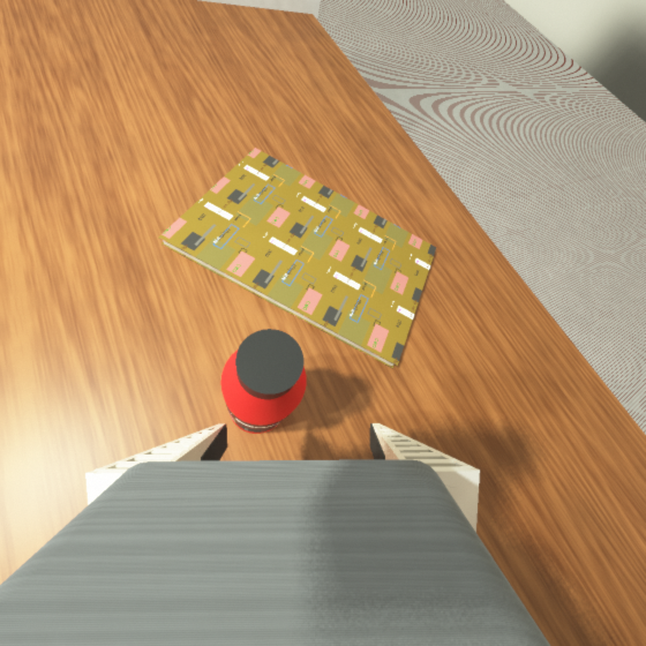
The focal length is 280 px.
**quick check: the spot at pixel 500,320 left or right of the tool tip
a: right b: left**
a

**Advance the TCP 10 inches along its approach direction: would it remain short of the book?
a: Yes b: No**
b

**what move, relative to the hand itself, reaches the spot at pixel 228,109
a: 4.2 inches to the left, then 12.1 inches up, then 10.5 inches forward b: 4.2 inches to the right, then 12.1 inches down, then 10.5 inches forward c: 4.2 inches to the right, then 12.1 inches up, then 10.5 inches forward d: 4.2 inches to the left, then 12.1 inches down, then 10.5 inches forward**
a

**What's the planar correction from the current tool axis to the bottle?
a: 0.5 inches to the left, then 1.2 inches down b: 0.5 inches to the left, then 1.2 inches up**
b

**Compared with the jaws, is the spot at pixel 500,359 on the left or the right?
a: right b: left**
a

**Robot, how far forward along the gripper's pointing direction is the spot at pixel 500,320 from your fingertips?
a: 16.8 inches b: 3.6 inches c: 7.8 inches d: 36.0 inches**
c

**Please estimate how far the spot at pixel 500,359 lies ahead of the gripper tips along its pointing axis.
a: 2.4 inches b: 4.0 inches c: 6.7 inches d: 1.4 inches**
c

